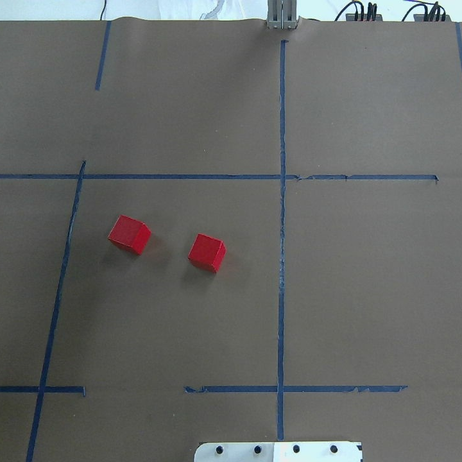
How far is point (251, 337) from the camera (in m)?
0.786
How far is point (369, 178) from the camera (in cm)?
89.7
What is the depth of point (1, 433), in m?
0.729
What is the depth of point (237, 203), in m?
0.881
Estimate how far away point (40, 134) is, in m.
0.929
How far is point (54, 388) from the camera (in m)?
0.755
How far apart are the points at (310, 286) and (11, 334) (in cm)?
53.2
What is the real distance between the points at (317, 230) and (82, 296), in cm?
44.5
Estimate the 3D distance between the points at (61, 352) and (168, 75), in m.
0.603
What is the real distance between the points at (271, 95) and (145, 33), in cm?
33.5
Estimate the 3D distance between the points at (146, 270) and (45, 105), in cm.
43.9
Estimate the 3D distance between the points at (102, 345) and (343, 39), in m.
0.813
